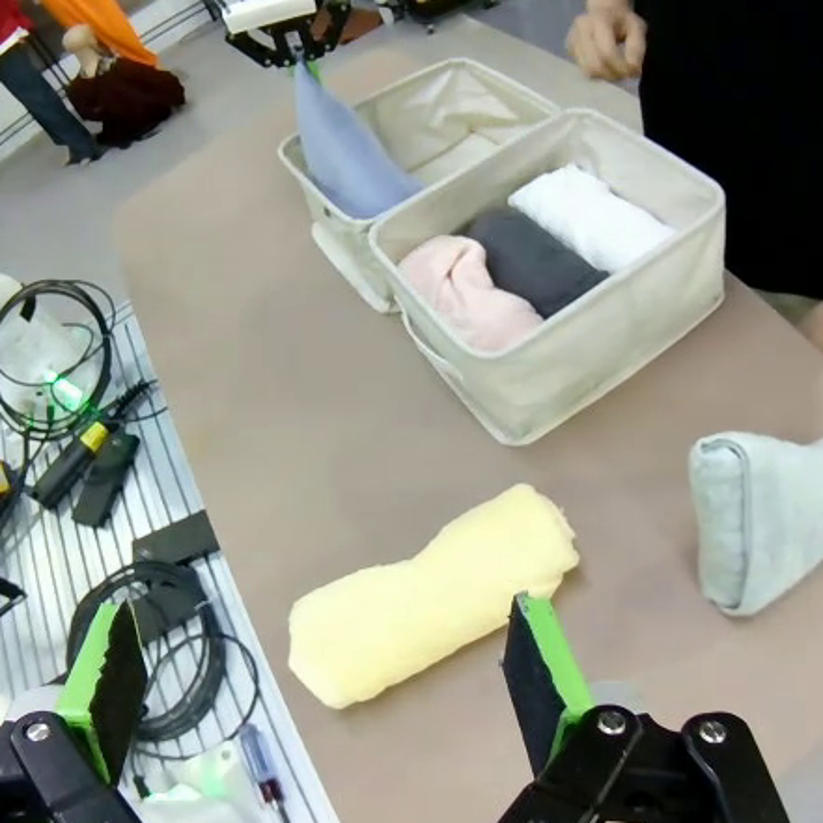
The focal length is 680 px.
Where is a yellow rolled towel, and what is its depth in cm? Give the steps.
Location: (433, 596)
Endpoints: (292, 671), (570, 527)
Size in pixels = √((570 − 292)² + (671 − 527)²) = 313 px
Actual size ≈ 24.1 cm
Distance = focal length × actual size ÷ size in pixels = 680 × 24.1 ÷ 313 = 52.4 cm
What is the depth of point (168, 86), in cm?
313.0
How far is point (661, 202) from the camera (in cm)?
58.9
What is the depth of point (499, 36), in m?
2.577
